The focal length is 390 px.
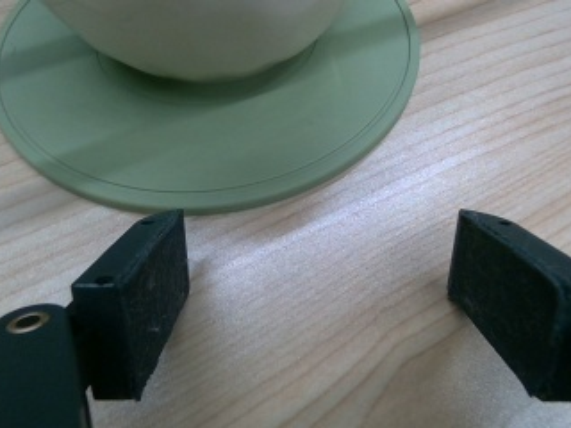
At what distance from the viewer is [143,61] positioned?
0.353 ft

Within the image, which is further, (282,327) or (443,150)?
(443,150)

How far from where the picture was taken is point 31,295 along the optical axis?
0.10 meters

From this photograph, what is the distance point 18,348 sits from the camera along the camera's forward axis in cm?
5.3

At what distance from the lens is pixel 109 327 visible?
0.202 feet

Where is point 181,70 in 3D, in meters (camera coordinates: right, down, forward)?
(-0.030, -0.041, 0.111)

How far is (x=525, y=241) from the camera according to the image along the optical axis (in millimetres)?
73

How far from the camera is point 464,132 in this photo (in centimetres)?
13.0

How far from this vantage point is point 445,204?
0.382 ft

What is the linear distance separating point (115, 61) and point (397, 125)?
0.10 metres

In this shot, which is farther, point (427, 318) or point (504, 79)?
point (504, 79)

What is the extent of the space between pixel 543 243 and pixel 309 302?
0.05 m

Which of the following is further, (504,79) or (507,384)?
(504,79)

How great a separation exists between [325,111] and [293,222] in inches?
1.59

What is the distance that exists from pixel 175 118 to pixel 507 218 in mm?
107

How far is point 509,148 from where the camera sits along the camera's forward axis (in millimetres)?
127

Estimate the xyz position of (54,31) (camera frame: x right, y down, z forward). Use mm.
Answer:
(-90, -71, 148)

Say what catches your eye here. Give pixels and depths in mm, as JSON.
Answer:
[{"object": "green saucer", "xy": [206, 141], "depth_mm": 122}]
